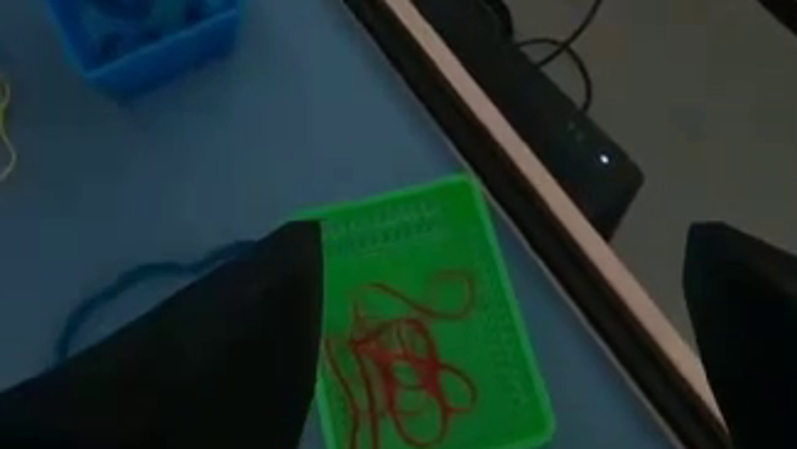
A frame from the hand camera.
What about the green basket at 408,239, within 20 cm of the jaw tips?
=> No
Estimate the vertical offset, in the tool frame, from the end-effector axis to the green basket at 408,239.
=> 18.7 cm down
